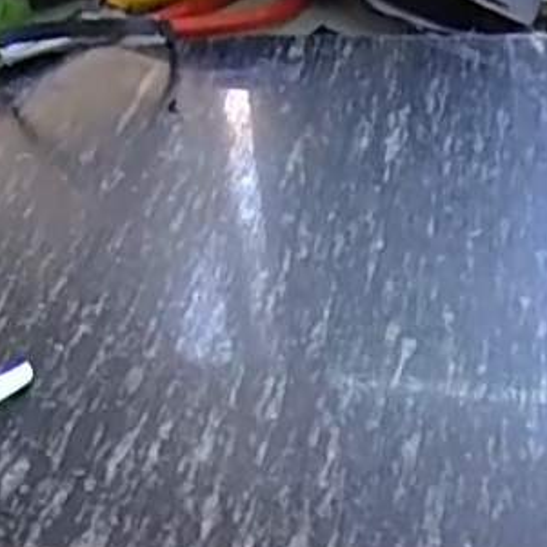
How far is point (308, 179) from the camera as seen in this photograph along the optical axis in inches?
15.68

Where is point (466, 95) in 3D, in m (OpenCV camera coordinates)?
(0.083, -0.077, 0.437)

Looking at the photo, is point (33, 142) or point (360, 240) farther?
point (33, 142)

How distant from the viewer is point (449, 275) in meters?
0.34

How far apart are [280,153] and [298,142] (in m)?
0.01

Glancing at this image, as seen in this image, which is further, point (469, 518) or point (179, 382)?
point (179, 382)

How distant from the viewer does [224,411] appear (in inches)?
12.04

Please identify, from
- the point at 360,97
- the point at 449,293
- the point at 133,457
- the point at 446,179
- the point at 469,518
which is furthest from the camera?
the point at 360,97

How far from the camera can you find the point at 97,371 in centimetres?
32.5

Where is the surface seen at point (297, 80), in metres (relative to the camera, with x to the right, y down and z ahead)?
(0.011, -0.087, 0.466)

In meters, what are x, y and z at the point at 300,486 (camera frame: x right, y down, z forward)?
(0.008, 0.058, 0.281)

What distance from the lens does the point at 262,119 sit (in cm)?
43.5

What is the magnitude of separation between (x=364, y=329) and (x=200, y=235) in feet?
0.26

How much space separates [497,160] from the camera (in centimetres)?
39.3

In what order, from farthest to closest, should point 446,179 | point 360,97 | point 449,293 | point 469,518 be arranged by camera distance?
point 360,97 → point 446,179 → point 449,293 → point 469,518

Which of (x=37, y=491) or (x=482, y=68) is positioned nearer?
(x=37, y=491)

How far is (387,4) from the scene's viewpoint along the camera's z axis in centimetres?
50.7

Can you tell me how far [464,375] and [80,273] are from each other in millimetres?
141

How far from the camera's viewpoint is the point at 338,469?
0.28 meters

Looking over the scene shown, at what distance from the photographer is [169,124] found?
44.3cm

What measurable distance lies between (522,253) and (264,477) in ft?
0.41

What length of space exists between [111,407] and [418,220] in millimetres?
130
